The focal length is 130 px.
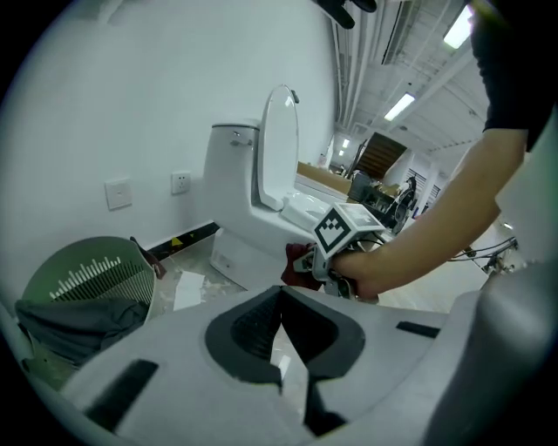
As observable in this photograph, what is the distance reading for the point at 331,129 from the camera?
11.032 feet

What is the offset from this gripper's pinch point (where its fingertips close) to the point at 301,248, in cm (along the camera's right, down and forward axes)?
(4.0, 0.7, 17.8)

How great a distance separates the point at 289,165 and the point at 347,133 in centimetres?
517.8

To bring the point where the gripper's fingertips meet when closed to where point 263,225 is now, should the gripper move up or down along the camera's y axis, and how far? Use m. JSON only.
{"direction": "up", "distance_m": 0.044}

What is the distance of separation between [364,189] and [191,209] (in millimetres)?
4394

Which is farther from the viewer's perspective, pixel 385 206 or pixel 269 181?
pixel 385 206

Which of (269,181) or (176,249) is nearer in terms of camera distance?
(269,181)

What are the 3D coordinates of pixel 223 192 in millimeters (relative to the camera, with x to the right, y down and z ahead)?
(-167, -89, 370)

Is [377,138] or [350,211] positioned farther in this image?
[377,138]

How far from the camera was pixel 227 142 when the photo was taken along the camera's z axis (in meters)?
0.316

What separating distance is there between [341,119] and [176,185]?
4.719 meters

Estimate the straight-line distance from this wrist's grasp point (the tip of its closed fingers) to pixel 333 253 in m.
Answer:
0.093

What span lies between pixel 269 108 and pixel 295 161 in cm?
32.3

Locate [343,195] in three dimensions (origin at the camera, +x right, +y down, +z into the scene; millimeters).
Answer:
(597, -245, 1140)

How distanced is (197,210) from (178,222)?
11.8 centimetres

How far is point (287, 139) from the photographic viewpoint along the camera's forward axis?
466 millimetres

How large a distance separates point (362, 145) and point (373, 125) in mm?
1043

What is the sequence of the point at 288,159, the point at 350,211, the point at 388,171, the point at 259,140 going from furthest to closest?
the point at 388,171 > the point at 288,159 > the point at 259,140 > the point at 350,211

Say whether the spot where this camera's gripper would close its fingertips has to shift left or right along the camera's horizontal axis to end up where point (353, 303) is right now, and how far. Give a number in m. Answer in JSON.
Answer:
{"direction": "right", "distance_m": 0.041}

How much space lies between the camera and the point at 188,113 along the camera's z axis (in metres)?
0.354

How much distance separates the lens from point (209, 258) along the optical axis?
25.07 inches

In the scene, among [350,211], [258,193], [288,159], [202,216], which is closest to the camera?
[350,211]

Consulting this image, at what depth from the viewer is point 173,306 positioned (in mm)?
360

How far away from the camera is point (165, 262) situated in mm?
499

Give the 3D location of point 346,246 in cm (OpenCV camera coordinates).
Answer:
(9.6, 3.6, 17.5)

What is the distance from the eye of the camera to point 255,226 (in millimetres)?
365

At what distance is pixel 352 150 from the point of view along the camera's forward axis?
4.244 m
